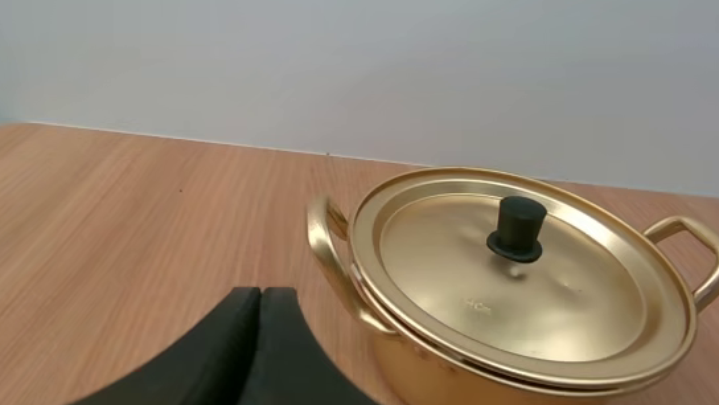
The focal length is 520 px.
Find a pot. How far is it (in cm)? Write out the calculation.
Location: (517, 307)
Edge pixels: (320, 265), (683, 355)
Apparent size = √((683 - 320)² + (355 - 265)²) = 374 px
Real size ≈ 15.8 cm
Depth = focal length · real size / apparent size = 520 · 15.8 / 374 = 22.0 cm
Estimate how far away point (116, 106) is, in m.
0.490
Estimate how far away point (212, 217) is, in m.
0.395
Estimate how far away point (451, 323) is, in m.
0.221
